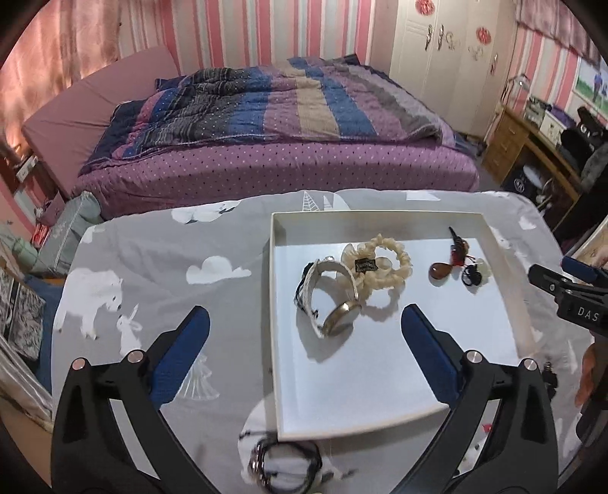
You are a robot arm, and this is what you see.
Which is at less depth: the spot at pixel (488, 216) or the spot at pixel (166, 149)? the spot at pixel (488, 216)
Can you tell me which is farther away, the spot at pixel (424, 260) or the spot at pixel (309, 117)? the spot at pixel (309, 117)
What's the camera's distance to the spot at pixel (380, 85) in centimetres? 139.5 centimeters
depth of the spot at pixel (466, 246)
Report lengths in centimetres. 29.2 centimeters
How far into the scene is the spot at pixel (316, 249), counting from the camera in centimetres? 28.7 centimeters
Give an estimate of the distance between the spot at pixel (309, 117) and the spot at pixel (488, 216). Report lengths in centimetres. 87.2 centimeters
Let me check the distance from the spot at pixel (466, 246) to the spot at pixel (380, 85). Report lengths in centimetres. 164.3 centimeters
